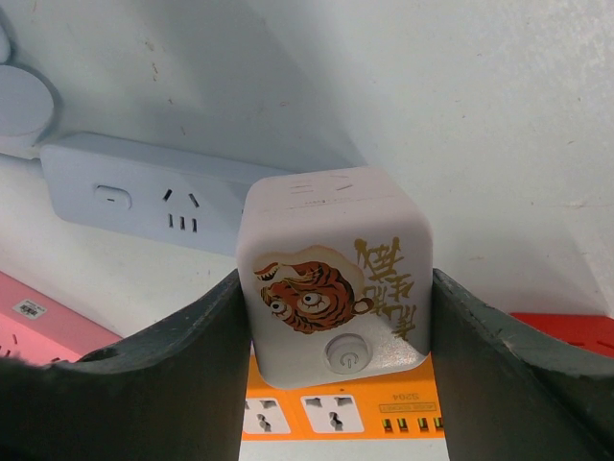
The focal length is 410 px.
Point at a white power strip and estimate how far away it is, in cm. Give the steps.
Pixel: (130, 187)
Edge pixels: (150, 239), (167, 149)
Apparent span = √((167 - 150)² + (239 - 149)²) = 92 px
Real span ≈ 4.7 cm
Depth = focal length · real span / apparent span = 410 · 4.7 / 92 = 20.9 cm
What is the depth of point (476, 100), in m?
0.18
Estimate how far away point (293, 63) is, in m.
0.19
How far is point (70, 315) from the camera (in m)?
0.29
